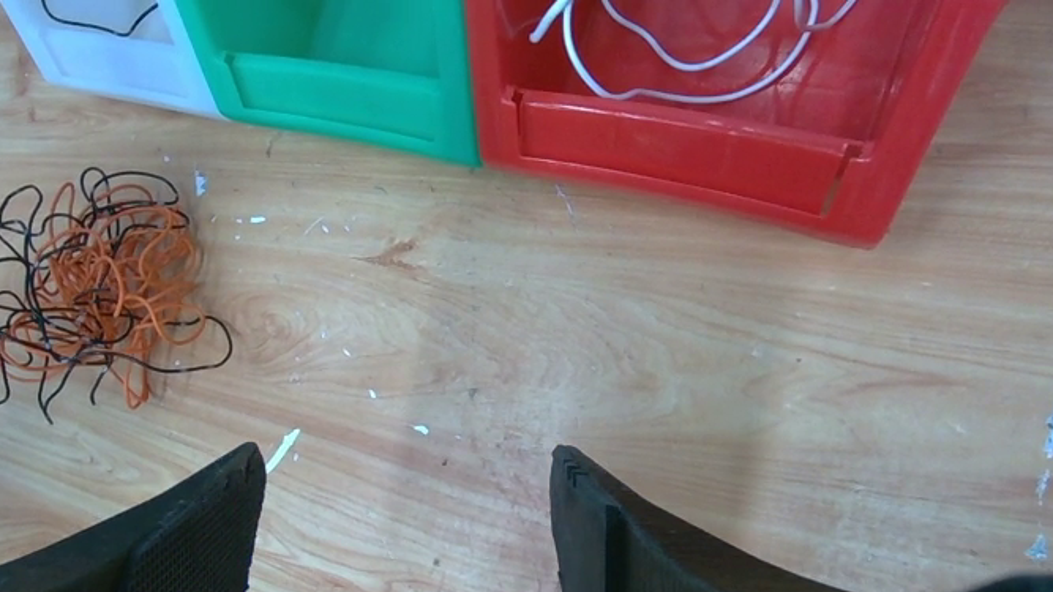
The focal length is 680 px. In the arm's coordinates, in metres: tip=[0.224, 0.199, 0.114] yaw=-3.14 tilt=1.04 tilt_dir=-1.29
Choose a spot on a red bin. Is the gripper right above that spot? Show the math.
Red bin: pixel (802, 153)
Going straight down, the gripper lands at: (546, 458)
Error right in the image ≈ 0.083 m
Error up in the image ≈ 0.079 m
Image right, in the arm's axes = (cos(yaw), sin(yaw)) = (cos(-3.14), sin(-3.14)) = (-1.000, -0.002)
Image up, in the arm's axes = (-sin(yaw), cos(yaw)) = (0.002, -1.000)
Move = error right × image right + error up × image up = 0.083 × (-1.000, -0.002) + 0.079 × (0.002, -1.000) = (-0.083, -0.079) m
Target = tip + move = (0.224, 0.199) + (-0.083, -0.079) = (0.141, 0.120) m
Distance to move = √((-0.083)² + (-0.079)²) = 0.115 m
Lined up (within 0.02 m)? 0.115 ≥ 0.02, so no
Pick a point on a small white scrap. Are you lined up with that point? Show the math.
Small white scrap: pixel (291, 438)
Going straight down, the gripper lands at: (546, 458)
Error right in the image ≈ -0.112 m
Error up in the image ≈ 0.008 m
Image right, in the arm's axes = (cos(yaw), sin(yaw)) = (cos(-3.14), sin(-3.14)) = (-1.000, -0.002)
Image up, in the arm's axes = (-sin(yaw), cos(yaw)) = (0.002, -1.000)
Move = error right × image right + error up × image up = -0.112 × (-1.000, -0.002) + 0.008 × (0.002, -1.000) = (0.112, -0.008) m
Target = tip + move = (0.224, 0.199) + (0.112, -0.008) = (0.336, 0.191) m
Distance to move = √(0.112² + (-0.008)²) = 0.112 m
Lined up (within 0.02 m)? 0.112 ≥ 0.02, so no
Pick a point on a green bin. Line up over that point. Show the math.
Green bin: pixel (327, 67)
Going straight down, the gripper lands at: (546, 458)
Error right in the image ≈ -0.062 m
Error up in the image ≈ 0.137 m
Image right, in the arm's axes = (cos(yaw), sin(yaw)) = (cos(-3.14), sin(-3.14)) = (-1.000, -0.002)
Image up, in the arm's axes = (-sin(yaw), cos(yaw)) = (0.002, -1.000)
Move = error right × image right + error up × image up = -0.062 × (-1.000, -0.002) + 0.137 × (0.002, -1.000) = (0.062, -0.137) m
Target = tip + move = (0.224, 0.199) + (0.062, -0.137) = (0.286, 0.062) m
Distance to move = √(0.062² + (-0.137)²) = 0.150 m
Lined up before moving (within 0.02 m)? 0.150 ≥ 0.02, so no
